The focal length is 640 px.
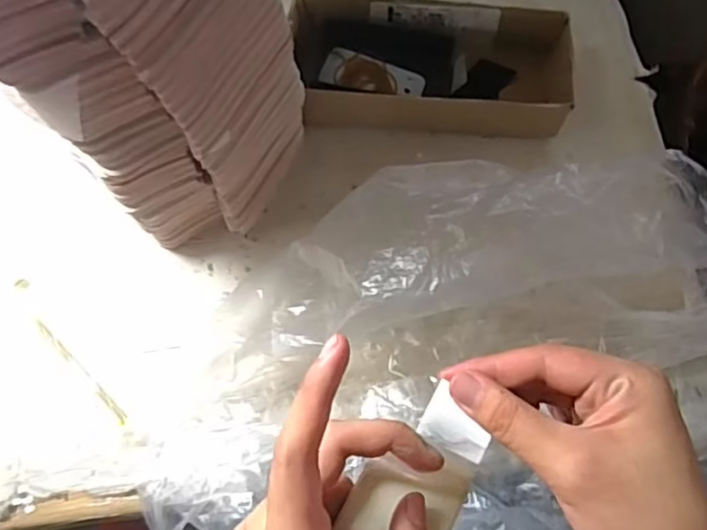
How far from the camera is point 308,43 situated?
0.656 meters

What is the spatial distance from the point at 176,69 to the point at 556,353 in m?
0.267

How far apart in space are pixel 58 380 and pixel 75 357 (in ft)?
0.074

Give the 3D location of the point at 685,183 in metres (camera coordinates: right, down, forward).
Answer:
(0.239, -0.059, 0.447)

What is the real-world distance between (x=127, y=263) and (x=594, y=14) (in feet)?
1.830

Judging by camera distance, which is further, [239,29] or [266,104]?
[266,104]

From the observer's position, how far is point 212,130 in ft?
1.452

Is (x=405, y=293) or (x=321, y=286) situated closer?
(x=405, y=293)

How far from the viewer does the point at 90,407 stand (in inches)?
22.10

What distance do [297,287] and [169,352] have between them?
0.138 metres

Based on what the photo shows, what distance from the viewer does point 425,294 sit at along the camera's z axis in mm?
463

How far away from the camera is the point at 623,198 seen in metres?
0.458

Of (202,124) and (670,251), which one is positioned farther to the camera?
(670,251)

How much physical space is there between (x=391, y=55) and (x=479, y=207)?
0.857 feet

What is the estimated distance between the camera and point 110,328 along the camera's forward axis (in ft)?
1.901

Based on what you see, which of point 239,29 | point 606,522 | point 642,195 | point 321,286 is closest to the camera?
point 606,522

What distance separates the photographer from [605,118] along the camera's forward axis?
64.1 cm

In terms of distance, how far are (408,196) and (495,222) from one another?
86 millimetres

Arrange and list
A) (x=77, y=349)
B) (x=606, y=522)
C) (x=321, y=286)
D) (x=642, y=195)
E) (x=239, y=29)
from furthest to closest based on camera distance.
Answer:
(x=77, y=349) → (x=321, y=286) → (x=642, y=195) → (x=239, y=29) → (x=606, y=522)

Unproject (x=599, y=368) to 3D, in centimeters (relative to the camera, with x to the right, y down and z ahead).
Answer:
(11.0, 4.6, 28.3)

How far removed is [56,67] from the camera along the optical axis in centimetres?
36.4

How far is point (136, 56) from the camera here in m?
0.353

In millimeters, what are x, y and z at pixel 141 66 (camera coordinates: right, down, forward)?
(-118, -112, 360)
